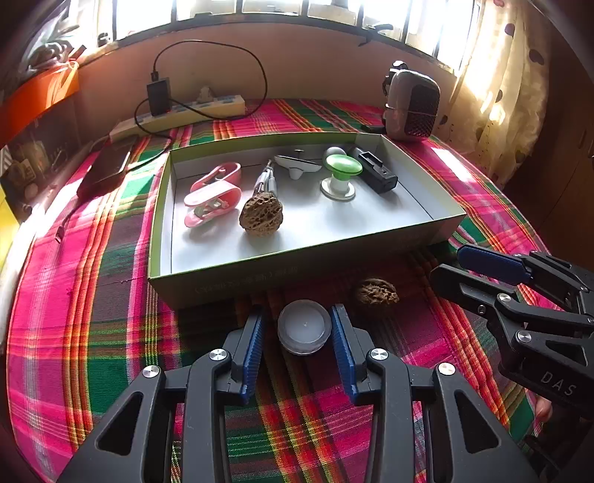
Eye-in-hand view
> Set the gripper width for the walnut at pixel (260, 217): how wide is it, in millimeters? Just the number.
28
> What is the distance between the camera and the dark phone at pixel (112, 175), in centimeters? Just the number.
19
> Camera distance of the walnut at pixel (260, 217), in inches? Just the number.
6
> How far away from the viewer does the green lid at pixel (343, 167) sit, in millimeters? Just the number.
182
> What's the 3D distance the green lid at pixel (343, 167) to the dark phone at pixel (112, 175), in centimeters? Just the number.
25
